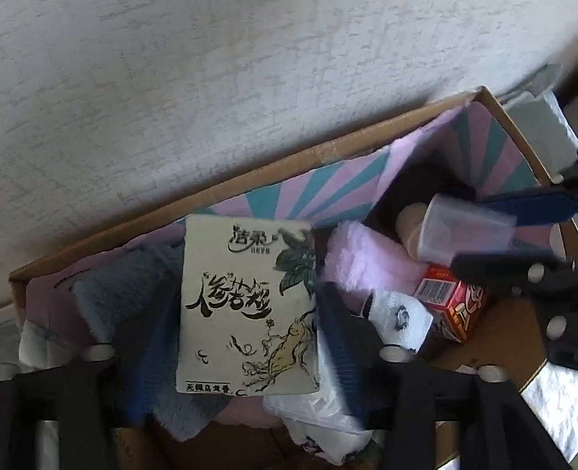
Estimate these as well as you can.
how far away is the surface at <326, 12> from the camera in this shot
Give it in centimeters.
approx. 10.3 cm
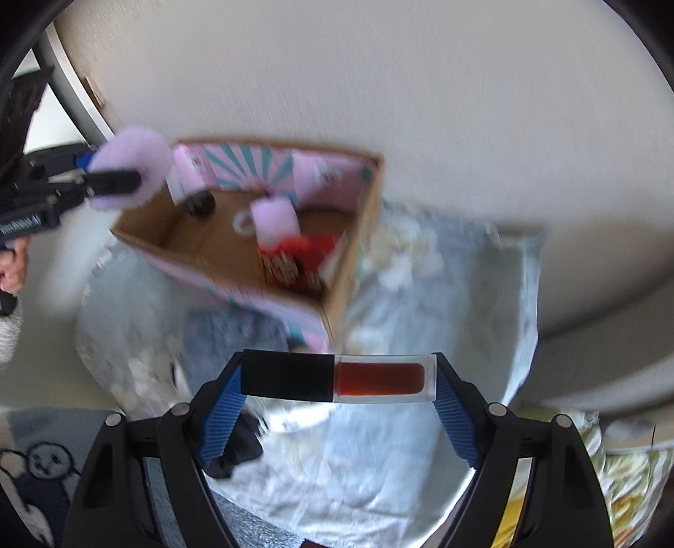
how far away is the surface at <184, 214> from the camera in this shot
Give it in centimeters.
approx. 35.0 cm
